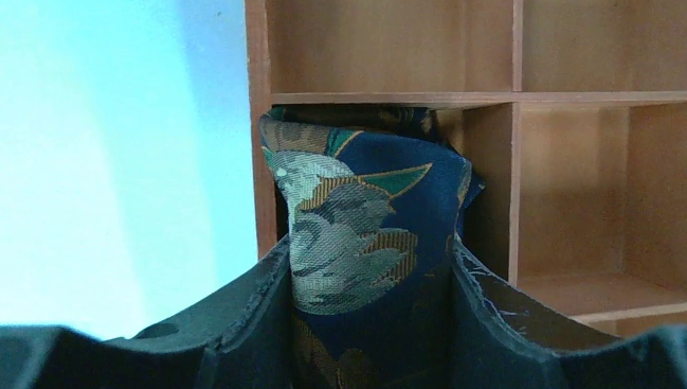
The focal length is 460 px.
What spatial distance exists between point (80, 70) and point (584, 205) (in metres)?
0.224

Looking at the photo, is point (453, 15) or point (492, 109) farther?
point (453, 15)

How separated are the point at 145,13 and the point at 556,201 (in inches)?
7.61

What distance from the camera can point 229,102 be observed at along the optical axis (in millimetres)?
189

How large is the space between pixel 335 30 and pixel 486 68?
63 millimetres

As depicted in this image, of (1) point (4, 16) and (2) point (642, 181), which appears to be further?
(2) point (642, 181)

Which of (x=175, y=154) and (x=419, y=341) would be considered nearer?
(x=419, y=341)

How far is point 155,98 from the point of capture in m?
0.186

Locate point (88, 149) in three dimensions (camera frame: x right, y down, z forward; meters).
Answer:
(-0.100, -0.017, 0.186)

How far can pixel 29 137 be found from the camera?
0.602 feet

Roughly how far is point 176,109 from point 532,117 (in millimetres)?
154

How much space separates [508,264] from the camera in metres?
0.160

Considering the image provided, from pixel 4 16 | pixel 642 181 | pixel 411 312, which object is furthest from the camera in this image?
pixel 642 181

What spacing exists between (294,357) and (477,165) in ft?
0.429

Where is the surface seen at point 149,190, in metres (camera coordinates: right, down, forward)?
(-0.078, -0.002, 0.191)

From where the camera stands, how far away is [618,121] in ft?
0.675

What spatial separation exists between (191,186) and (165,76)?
0.044 metres

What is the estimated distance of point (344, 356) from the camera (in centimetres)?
10.2

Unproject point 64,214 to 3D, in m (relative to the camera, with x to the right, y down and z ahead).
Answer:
(-0.110, 0.008, 0.189)

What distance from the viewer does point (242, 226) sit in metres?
0.197

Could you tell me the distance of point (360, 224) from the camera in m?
0.099

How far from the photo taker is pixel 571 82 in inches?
7.91

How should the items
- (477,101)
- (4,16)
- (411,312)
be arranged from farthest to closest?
(4,16)
(477,101)
(411,312)
